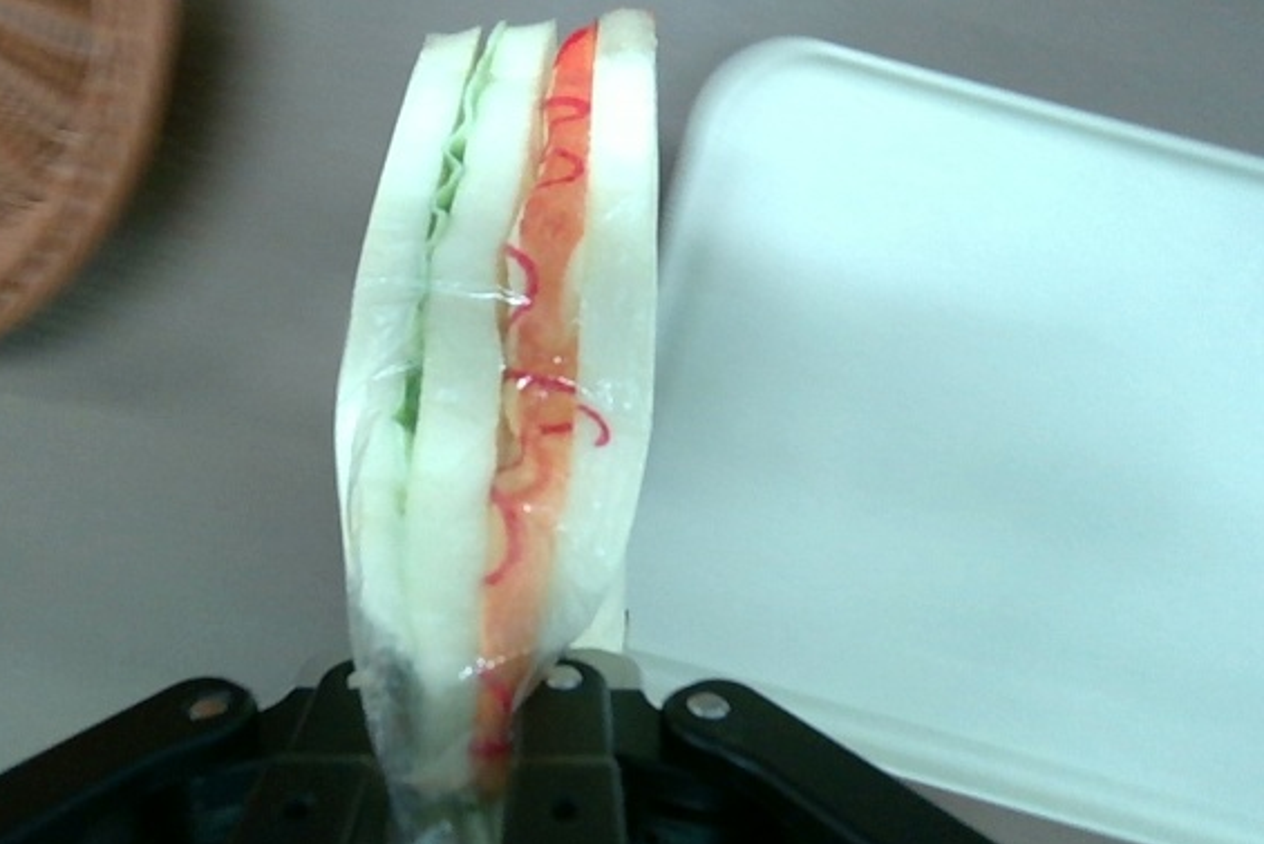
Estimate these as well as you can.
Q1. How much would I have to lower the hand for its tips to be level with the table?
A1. 17.4 cm

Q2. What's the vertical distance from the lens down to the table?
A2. 31.5 cm

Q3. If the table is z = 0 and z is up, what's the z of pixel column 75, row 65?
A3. 1.6 cm

